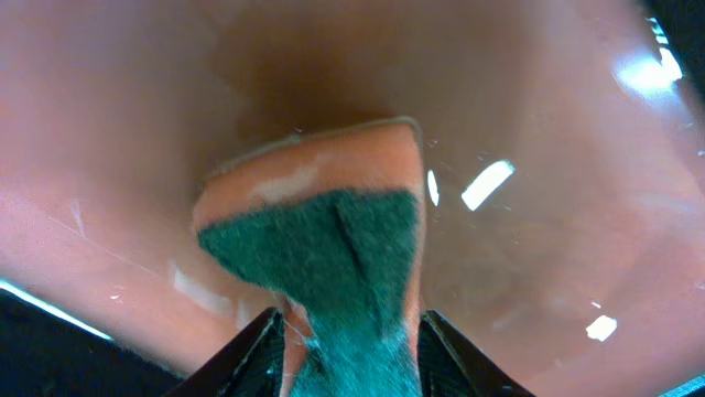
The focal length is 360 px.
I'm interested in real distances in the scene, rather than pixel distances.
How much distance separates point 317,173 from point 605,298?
0.11m

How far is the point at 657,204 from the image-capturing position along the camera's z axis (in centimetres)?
10.6

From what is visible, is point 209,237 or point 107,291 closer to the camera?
point 209,237

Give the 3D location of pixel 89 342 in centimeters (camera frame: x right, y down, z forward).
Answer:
(-8.5, 4.8, 11.7)

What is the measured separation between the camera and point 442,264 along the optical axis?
113 mm

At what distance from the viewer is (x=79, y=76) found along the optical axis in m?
0.09

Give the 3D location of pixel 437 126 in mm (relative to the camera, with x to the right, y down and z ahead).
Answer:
(23, -18, 93)

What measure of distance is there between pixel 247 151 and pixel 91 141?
0.131ft

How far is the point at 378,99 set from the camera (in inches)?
3.52

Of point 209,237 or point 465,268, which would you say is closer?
point 209,237

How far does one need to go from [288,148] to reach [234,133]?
0.01 meters

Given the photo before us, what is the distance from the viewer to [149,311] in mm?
117

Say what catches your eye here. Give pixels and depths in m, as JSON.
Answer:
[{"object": "green-and-orange sponge", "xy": [329, 243], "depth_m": 0.081}]

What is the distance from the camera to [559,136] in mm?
95

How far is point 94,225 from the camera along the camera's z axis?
10.2 centimetres

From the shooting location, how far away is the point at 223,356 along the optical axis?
0.07m

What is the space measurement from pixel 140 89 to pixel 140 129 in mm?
10

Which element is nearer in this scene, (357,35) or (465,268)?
(357,35)
